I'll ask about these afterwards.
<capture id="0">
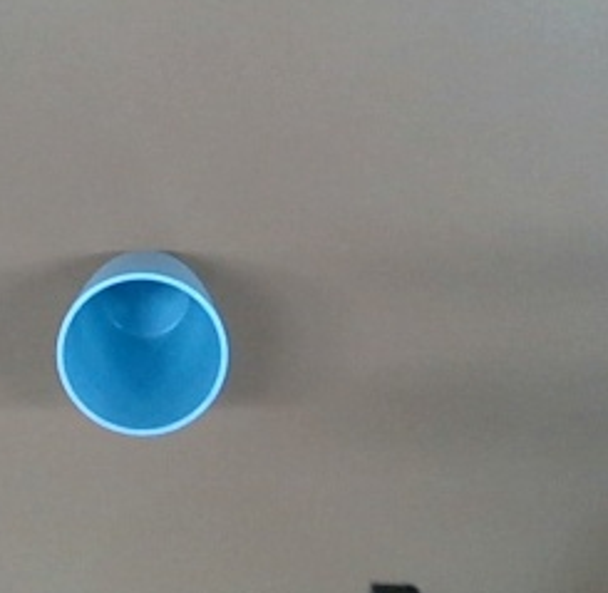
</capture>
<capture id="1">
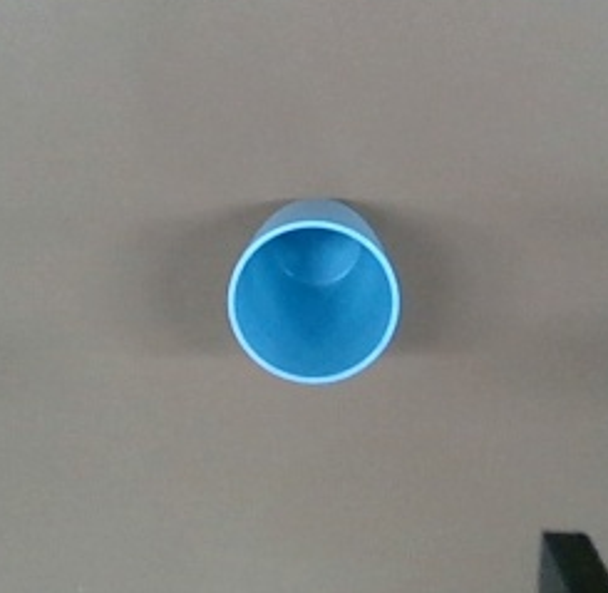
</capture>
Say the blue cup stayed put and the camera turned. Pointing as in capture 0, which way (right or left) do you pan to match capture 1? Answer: Left.
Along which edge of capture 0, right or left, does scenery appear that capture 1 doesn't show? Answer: Right.
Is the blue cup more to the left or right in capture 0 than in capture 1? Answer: Left.
